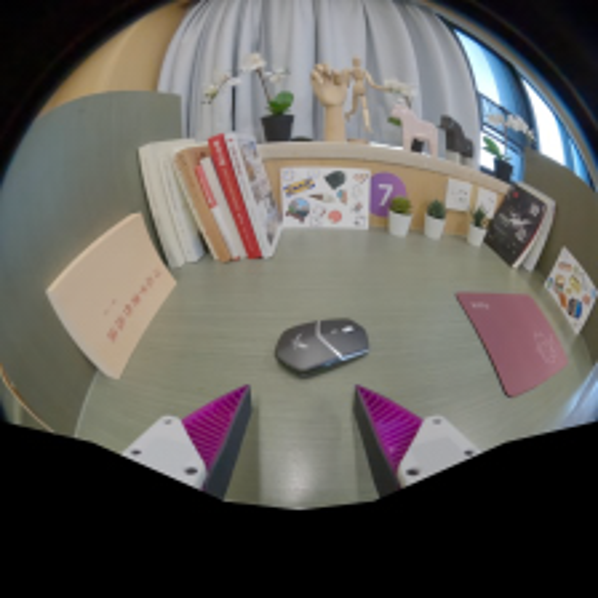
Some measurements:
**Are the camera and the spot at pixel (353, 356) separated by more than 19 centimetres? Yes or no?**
Yes.

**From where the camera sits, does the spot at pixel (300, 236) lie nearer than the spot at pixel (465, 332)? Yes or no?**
No.

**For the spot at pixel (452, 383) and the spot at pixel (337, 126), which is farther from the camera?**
The spot at pixel (337, 126).

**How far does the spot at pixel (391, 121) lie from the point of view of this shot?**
Roughly 61 centimetres.

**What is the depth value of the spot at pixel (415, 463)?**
Roughly 6 centimetres.

